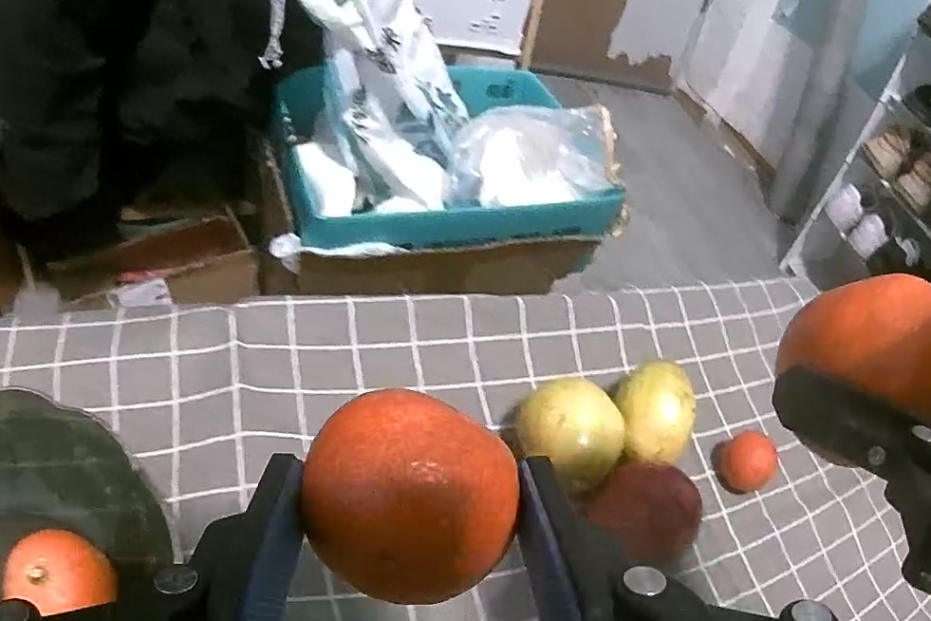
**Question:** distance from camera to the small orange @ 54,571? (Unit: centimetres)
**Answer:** 21.7

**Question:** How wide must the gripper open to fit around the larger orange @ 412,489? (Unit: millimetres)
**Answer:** 42

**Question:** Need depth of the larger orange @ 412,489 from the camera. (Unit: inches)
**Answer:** 3.9

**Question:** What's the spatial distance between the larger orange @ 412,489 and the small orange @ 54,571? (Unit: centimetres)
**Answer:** 22.0

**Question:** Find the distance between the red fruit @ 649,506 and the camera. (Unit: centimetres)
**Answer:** 29.5

